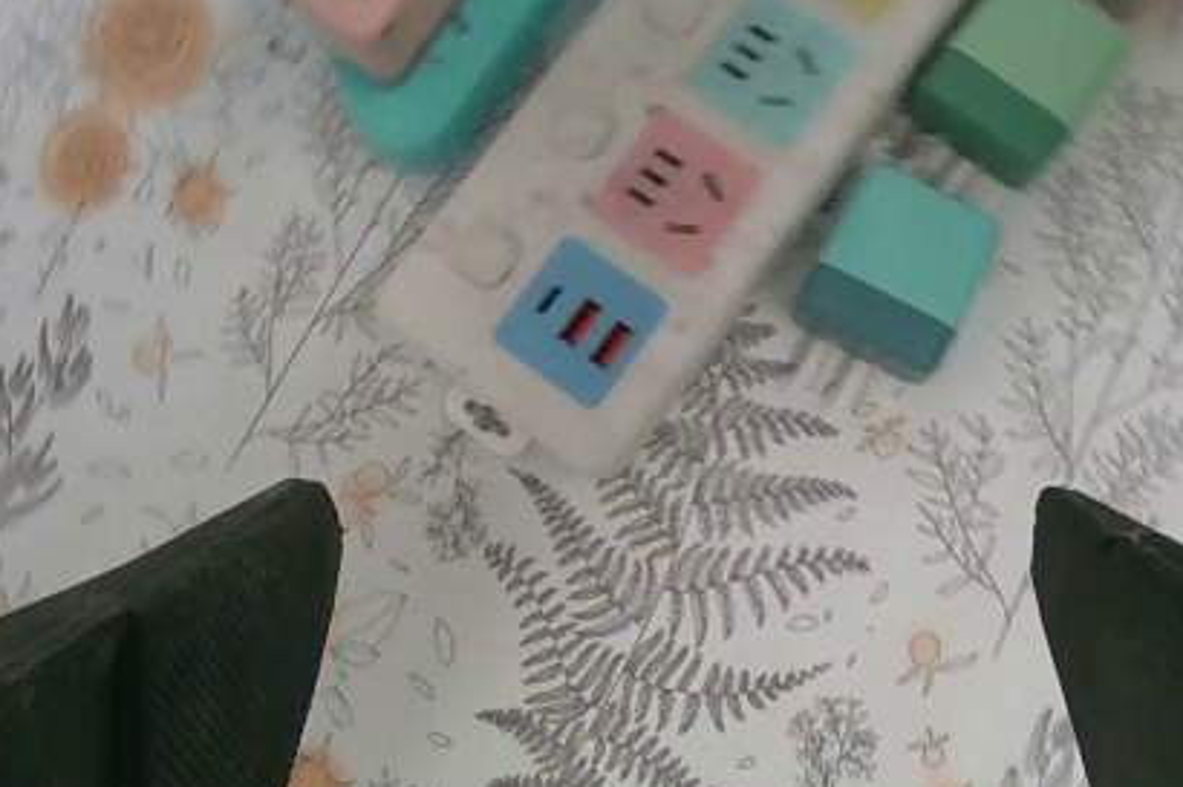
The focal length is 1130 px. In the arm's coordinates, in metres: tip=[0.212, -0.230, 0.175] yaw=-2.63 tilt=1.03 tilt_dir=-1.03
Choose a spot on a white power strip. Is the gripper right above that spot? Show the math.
White power strip: at (768, 50)
Going straight down, the gripper lands at: (717, 526)
Error right in the image ≈ 0.015 m
Error up in the image ≈ 0.123 m
Image right, in the arm's axes = (cos(yaw), sin(yaw)) = (cos(-2.63), sin(-2.63)) = (-0.872, -0.490)
Image up, in the arm's axes = (-sin(yaw), cos(yaw)) = (0.490, -0.872)
Move = error right × image right + error up × image up = 0.015 × (-0.872, -0.490) + 0.123 × (0.490, -0.872) = (0.047, -0.115) m
New position = tip + move = (0.212, -0.230) + (0.047, -0.115) = (0.259, -0.345) m
Length of the move = √(0.047² + (-0.115)²) = 0.124 m
Lined up (within 0.02 m)? 0.124 ≥ 0.02, so no
